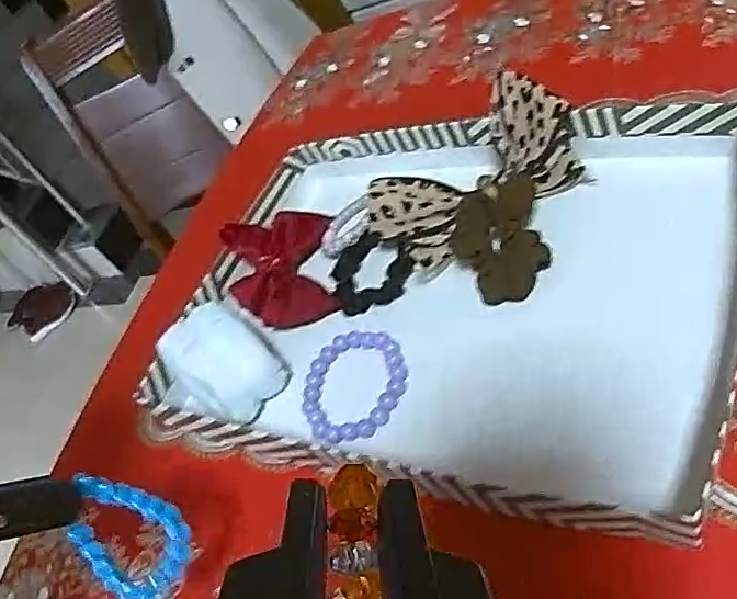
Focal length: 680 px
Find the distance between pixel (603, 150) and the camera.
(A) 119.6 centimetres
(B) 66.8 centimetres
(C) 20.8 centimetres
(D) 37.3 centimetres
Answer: D
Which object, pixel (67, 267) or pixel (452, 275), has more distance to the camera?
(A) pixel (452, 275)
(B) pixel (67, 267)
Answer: B
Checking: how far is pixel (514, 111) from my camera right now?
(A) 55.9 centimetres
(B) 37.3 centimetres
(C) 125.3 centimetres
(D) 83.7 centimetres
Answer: B
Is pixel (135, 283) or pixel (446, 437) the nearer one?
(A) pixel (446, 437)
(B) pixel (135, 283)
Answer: A
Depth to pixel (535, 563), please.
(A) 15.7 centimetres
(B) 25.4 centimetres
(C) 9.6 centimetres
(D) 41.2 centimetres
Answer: B
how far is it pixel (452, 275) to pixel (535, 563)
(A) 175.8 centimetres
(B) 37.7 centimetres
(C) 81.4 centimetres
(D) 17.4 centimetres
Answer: D
